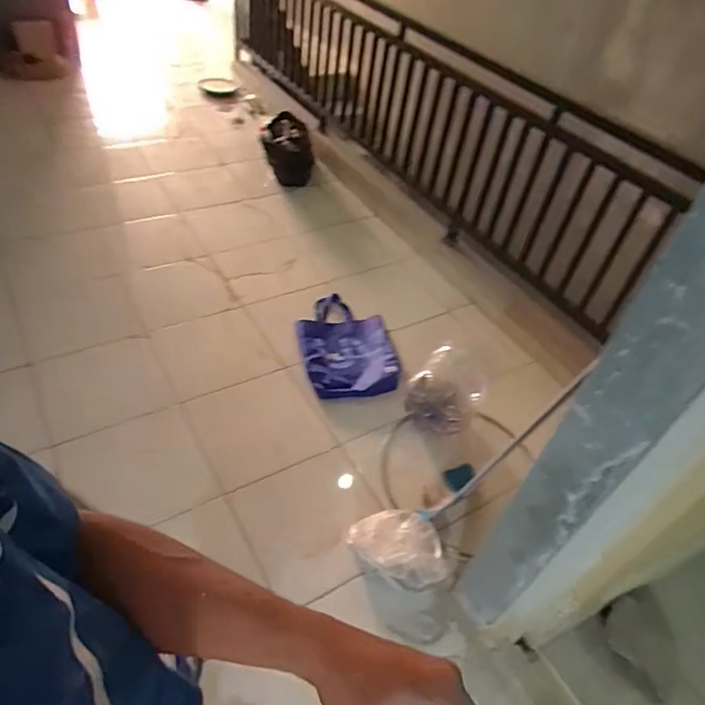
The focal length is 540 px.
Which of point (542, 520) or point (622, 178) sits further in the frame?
point (622, 178)

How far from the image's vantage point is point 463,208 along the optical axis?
2609 mm

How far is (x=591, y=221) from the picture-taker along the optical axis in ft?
6.620

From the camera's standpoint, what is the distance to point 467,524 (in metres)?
1.684

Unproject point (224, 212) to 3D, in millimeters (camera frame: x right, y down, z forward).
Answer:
(-659, -725, 2768)

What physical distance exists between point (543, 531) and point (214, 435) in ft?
3.676

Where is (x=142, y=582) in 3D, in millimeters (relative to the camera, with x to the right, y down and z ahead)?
(-137, 151, 350)

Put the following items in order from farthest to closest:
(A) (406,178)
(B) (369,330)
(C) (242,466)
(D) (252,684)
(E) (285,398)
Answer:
(A) (406,178), (B) (369,330), (E) (285,398), (C) (242,466), (D) (252,684)

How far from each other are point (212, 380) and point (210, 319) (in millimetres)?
304

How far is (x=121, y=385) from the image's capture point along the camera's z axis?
2.182 m

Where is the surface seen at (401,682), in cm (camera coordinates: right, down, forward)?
(2.7, 18.5, 30.0)

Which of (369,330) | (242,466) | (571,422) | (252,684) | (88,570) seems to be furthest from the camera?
(369,330)

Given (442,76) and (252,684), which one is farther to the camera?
(442,76)

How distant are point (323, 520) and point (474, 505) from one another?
1.597 feet

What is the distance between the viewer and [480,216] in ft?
8.207

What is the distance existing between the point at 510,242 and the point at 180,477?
1646 mm

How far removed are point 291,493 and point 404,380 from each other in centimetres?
66.3

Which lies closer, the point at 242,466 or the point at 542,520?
the point at 542,520

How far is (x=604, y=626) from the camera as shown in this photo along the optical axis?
1429mm

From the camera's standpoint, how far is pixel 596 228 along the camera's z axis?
201.7cm

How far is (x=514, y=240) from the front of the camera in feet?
7.601

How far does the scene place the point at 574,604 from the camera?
120.2cm

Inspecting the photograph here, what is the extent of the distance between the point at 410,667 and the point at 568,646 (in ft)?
4.669
